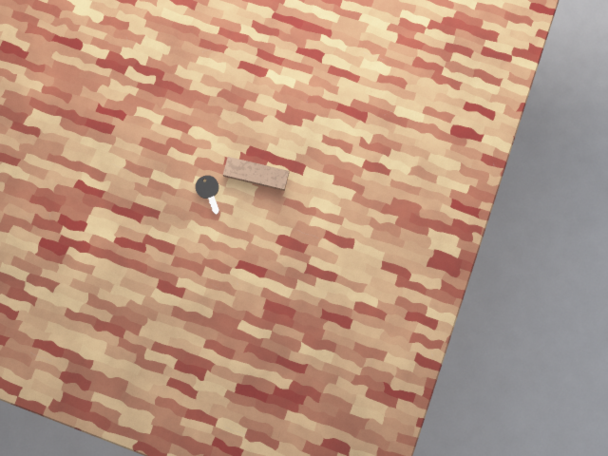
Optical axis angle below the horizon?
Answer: ~79°
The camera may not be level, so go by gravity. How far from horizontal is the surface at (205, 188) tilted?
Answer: ~0°
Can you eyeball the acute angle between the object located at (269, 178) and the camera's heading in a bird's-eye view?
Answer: ~75°
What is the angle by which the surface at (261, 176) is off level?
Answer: ~0°
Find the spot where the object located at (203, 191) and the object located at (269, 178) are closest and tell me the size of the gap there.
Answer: ~9 millimeters
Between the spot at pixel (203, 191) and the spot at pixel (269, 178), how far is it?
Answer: ~76 millimeters
